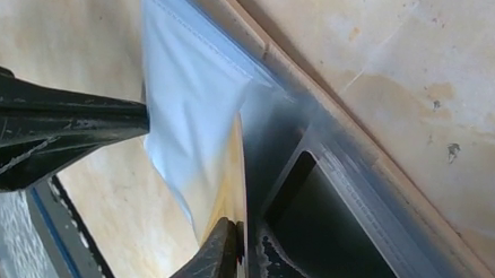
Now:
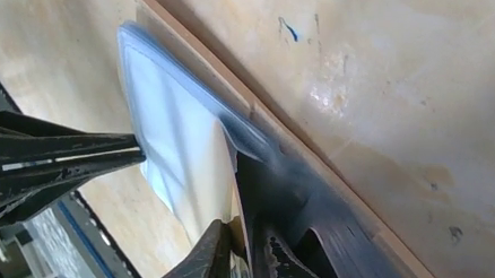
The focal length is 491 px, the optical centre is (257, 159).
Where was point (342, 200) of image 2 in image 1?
[347, 132]
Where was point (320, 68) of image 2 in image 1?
[341, 2]
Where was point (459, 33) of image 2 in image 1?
out of view
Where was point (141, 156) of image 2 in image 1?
[147, 126]
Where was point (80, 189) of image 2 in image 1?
[68, 186]
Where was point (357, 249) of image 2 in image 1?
[357, 180]
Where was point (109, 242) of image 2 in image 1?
[87, 244]
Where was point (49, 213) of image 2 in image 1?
[27, 219]
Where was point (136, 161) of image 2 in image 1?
[141, 128]
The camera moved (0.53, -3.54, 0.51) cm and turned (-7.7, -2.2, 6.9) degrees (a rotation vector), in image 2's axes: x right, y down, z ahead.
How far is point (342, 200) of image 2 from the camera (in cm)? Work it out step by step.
Match in image 1: (347, 132)
Lens distortion: small
Without the rotation = (347, 132) rotated by (7.7, 2.2, -6.9) degrees = (360, 52)
Parallax in y = 52 - 200 = -148 px
Pixels from centre = 52 - 159 = -107 px
Depth = (focal length * move down - pixels from centre * move ahead) / parallax = (491 * (-3.54) - (-107) * 0.51) / (-148) = (-1738.14 - (-54.57)) / (-148) = -1683.57 / (-148) = 11.4 cm
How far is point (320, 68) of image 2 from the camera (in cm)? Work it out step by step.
Match in image 1: (341, 2)
Lens distortion: small
Without the rotation = (341, 2) rotated by (7.7, 2.2, -6.9) degrees = (341, -87)
Parallax in y = -87 - 68 = -155 px
Pixels from centre = -87 - 159 = -246 px
Depth = (focal length * move down - pixels from centre * move ahead) / parallax = (491 * (-3.54) - (-246) * 0.51) / (-155) = (-1738.14 - (-125.46)) / (-155) = -1612.68 / (-155) = 10.4 cm
